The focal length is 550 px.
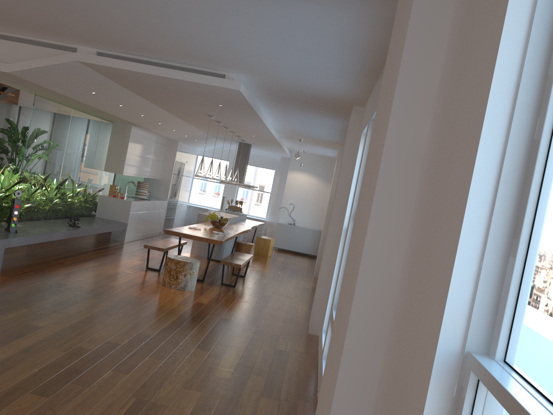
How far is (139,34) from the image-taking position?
16.2 ft

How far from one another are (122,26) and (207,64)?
1107mm

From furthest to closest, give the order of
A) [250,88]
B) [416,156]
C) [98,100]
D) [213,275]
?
[213,275]
[98,100]
[250,88]
[416,156]

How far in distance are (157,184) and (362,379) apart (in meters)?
12.1

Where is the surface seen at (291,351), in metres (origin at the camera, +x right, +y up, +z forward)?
(0.15, -1.46, 5.60)

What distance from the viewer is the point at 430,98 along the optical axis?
5.60 ft

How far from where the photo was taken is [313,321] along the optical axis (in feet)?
21.3

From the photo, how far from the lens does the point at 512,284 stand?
106 cm

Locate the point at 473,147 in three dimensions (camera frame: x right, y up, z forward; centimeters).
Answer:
(40, 12, 114)

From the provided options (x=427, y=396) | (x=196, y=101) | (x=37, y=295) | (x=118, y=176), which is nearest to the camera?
(x=427, y=396)

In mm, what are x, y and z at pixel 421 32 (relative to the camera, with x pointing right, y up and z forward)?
(449, 540, 1707)

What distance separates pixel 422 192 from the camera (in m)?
1.62

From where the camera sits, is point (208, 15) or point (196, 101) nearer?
point (208, 15)

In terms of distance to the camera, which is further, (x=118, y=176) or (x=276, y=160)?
(x=276, y=160)

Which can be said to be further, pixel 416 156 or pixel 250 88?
pixel 250 88

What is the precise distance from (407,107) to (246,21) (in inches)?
97.7

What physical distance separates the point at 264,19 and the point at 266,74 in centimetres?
183

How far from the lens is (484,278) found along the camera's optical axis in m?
1.09

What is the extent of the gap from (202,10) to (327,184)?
11.4 metres

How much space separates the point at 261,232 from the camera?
51.4 ft

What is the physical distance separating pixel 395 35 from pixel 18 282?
5476 mm

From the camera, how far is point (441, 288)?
46.2 inches

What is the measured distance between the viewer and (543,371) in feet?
2.92
